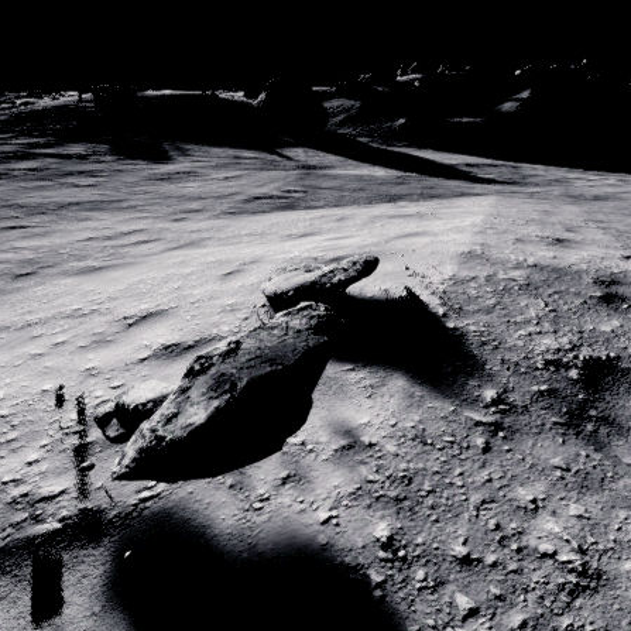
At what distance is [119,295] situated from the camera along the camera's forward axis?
573 centimetres

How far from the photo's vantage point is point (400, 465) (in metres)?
2.44

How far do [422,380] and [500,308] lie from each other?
1383mm

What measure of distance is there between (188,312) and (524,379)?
3.25 meters

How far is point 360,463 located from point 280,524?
1.79ft

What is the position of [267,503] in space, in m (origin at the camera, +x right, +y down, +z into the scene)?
(-0.25, 0.97, 2.28)

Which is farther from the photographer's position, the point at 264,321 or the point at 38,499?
the point at 264,321

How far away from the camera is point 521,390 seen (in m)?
3.03

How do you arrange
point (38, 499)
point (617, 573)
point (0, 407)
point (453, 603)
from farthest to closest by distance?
1. point (0, 407)
2. point (38, 499)
3. point (617, 573)
4. point (453, 603)

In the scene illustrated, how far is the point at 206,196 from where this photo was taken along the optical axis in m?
13.1

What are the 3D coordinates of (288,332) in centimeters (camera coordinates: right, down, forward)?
(-14, 9, 241)

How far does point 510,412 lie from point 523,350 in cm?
78

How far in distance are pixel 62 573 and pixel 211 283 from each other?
12.7ft

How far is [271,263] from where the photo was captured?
594cm

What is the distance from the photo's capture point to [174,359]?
3.83 metres

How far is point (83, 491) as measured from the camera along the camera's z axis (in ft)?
8.32

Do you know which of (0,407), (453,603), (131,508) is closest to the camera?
(453,603)

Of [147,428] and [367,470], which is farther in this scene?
[367,470]

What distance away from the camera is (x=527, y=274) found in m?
4.66

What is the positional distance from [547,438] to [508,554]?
875mm

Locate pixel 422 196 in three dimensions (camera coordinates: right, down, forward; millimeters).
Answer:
(3136, -3456, 13466)

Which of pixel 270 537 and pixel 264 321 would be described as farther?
pixel 264 321

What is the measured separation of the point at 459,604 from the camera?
1814 millimetres
